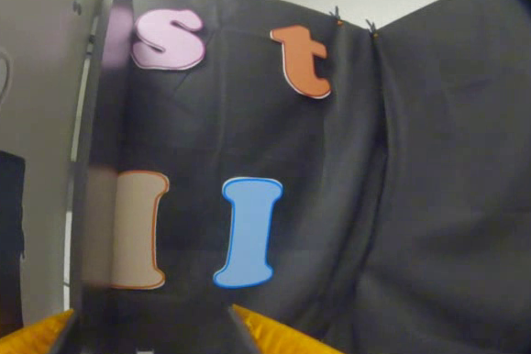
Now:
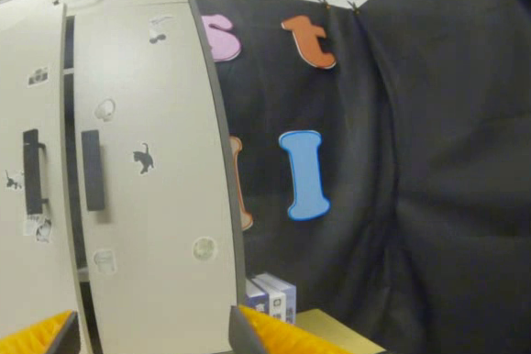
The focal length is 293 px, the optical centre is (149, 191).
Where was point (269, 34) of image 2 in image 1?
[249, 43]
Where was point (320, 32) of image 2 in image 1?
[320, 51]
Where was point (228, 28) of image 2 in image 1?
[195, 29]
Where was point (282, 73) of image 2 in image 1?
[254, 97]
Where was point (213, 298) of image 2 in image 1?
out of view
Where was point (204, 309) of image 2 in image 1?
out of view
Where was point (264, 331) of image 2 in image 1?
on the gripper
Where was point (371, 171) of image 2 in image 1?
[340, 239]
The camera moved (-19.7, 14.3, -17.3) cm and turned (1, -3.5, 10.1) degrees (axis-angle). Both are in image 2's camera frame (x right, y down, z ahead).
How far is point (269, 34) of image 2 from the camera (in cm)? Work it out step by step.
Match in image 1: (249, 43)
Lens distortion: too large to triangulate
Depth by eye ≈ 86.8 cm
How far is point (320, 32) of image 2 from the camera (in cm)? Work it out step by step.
Match in image 1: (320, 51)
Lens distortion: too large to triangulate
Depth by eye ≈ 86.1 cm
